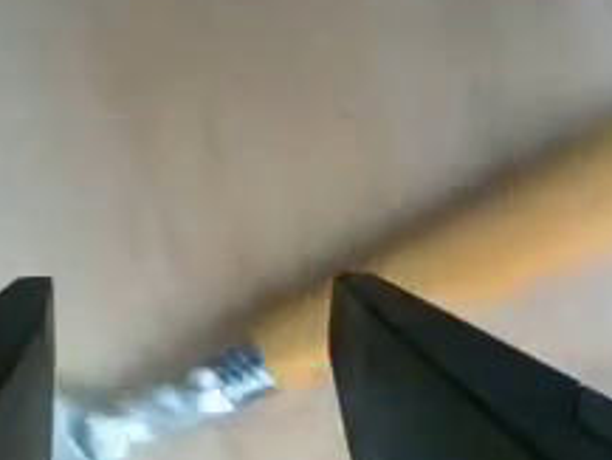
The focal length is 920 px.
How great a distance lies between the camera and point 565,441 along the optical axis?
0.072 meters

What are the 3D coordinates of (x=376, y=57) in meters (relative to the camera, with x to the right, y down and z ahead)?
(0.012, -0.031, 0.172)

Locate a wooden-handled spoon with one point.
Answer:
[525,232]

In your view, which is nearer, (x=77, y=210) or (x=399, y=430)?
(x=399, y=430)

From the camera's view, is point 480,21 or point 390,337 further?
point 480,21

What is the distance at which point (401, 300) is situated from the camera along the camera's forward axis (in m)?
0.101

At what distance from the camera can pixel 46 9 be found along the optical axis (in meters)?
0.165

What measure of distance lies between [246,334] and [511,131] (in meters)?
0.062

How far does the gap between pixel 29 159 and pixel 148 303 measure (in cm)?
3.6

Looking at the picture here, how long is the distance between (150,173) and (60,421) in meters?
0.054

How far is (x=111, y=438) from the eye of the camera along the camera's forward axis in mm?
185

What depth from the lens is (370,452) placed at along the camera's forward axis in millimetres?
99

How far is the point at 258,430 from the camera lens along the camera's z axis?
0.610ft

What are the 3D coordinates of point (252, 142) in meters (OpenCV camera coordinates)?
(-0.010, -0.016, 0.173)

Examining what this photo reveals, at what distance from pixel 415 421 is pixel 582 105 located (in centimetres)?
10.5

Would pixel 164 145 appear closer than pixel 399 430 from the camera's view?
No

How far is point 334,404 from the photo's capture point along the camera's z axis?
0.609 ft

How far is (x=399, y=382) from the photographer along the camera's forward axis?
9.1 cm
